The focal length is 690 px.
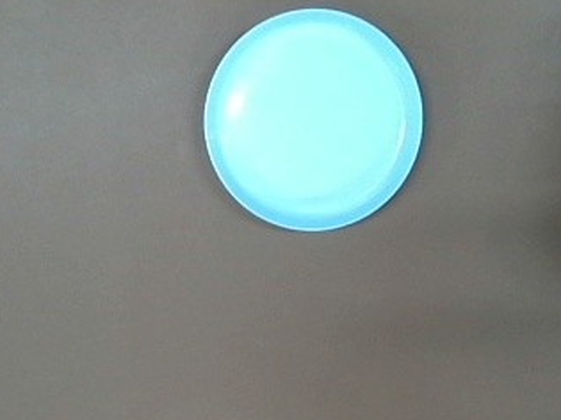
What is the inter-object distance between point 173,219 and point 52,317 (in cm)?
15.0

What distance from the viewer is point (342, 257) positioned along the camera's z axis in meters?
0.628

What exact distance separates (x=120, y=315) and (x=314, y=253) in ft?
0.625

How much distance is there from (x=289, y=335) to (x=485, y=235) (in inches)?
7.85

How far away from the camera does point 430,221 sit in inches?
24.51

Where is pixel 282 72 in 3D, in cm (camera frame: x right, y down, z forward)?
(0.1, -11.7, 60.5)

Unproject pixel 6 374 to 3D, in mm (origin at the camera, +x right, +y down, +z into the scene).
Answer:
(-264, 159, 649)

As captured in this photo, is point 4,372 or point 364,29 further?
point 4,372

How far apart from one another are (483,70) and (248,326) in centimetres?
30.8

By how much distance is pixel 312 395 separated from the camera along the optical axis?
642 millimetres

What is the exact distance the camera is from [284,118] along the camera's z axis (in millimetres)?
610

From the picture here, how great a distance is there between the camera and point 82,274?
0.637 meters

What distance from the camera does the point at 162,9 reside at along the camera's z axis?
611 millimetres

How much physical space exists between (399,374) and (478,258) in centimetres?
12.9

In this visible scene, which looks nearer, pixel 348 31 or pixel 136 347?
pixel 348 31

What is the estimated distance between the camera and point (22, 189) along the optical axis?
630 mm

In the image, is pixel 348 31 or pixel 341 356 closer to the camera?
pixel 348 31

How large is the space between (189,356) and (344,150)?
239 mm

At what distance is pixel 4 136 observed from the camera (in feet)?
2.053

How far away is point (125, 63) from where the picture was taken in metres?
0.616

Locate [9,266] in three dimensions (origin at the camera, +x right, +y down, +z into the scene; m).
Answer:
(-0.253, 0.053, 0.638)
